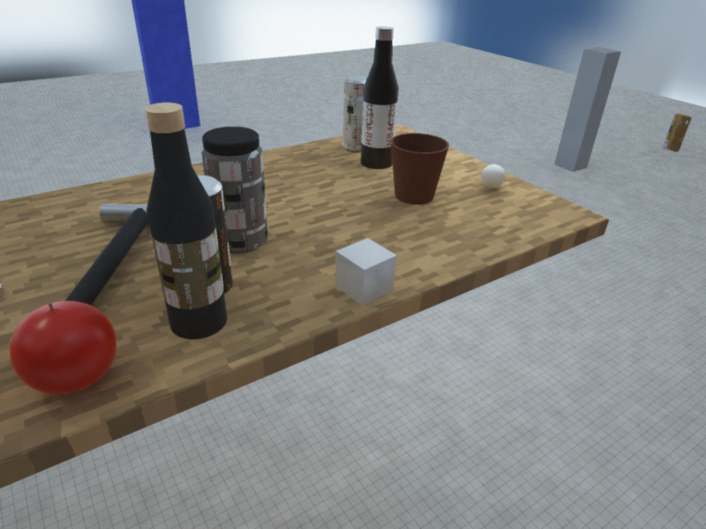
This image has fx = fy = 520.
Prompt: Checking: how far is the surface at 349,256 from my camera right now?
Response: It's about 59.1 centimetres away.

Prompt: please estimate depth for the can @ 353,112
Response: Roughly 95.8 centimetres from the viewpoint.

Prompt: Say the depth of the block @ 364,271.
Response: I'd say 57.0 centimetres.

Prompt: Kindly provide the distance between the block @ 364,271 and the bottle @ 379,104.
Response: My estimate is 41.1 centimetres.

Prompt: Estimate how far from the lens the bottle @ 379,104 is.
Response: Approximately 87.3 centimetres.

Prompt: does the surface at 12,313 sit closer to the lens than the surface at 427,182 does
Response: yep

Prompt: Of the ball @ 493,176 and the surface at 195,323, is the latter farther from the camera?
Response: nope

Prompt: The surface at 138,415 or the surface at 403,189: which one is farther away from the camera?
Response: The surface at 403,189 is further.

